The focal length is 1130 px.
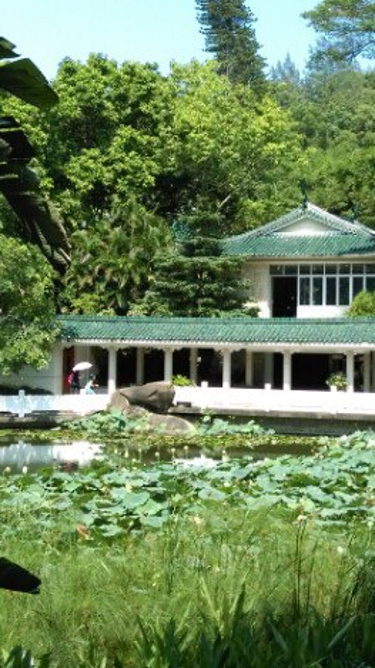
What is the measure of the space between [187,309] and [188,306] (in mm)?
81

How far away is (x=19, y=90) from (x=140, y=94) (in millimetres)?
26350

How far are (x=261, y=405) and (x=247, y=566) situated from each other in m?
20.3

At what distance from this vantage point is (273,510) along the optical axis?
5.85 metres

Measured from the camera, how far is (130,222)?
28044 mm

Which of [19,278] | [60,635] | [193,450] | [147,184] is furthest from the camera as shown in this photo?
[147,184]

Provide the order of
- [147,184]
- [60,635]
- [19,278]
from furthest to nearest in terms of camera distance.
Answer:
[147,184], [19,278], [60,635]

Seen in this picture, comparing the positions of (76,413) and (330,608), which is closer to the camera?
(330,608)

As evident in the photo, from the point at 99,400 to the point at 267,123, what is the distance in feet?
35.9

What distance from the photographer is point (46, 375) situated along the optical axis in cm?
2770

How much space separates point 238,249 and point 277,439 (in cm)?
940

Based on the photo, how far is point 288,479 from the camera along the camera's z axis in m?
6.86

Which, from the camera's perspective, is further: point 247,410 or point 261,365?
point 261,365

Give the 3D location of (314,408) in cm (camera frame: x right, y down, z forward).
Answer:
(270, 157, 2405)

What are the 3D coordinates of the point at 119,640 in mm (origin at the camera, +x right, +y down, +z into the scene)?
(-215, 966, 3619)

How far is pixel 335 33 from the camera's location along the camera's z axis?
31176 millimetres

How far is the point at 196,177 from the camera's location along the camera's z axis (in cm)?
3077

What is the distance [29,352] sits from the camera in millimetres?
23253

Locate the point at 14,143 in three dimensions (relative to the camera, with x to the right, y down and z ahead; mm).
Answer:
(-491, -545, 3211)

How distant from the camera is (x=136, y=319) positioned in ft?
87.4

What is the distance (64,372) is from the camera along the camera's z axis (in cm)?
2812

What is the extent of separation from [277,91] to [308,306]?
22898 millimetres

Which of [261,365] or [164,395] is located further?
[261,365]
